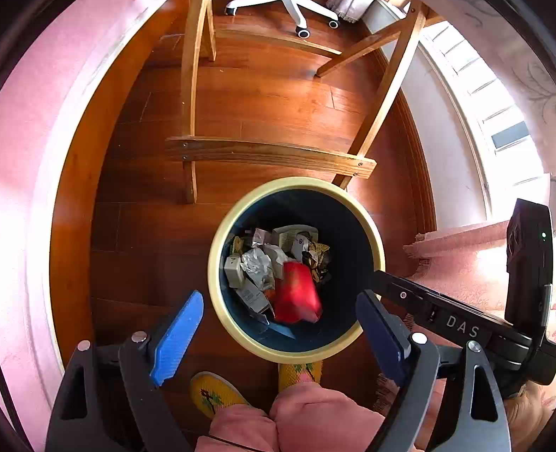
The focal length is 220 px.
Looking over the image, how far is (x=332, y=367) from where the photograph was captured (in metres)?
0.50

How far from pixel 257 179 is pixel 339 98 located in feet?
1.49

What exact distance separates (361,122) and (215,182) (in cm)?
54.1

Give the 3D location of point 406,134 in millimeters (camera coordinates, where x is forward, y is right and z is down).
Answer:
(677, 494, -358)

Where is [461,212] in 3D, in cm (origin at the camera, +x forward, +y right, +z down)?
(47.6, 54.5, -4.6)

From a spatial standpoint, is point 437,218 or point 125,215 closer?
point 125,215

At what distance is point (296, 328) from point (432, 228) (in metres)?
0.55

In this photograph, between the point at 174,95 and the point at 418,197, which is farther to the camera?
the point at 418,197

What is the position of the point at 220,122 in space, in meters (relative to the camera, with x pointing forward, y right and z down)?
(0.526, -0.153, -0.281)

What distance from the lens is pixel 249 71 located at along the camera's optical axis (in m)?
0.58

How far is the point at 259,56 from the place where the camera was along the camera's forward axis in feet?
1.98

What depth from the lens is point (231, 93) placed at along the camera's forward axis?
1.800 ft

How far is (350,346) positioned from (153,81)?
1.00 meters

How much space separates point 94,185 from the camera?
0.27m

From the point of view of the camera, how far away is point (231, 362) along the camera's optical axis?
43.5cm

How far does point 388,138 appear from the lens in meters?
0.68

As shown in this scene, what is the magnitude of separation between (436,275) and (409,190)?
0.35 meters

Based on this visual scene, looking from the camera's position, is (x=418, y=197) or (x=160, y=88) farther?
(x=418, y=197)

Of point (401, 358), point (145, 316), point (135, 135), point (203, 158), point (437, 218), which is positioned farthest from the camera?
point (437, 218)

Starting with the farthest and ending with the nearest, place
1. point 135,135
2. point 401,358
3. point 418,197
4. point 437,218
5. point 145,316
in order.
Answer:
point 418,197, point 437,218, point 135,135, point 145,316, point 401,358

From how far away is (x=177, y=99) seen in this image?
1.641 feet

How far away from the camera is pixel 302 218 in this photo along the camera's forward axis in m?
0.36

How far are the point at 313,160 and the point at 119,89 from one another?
16.47 inches
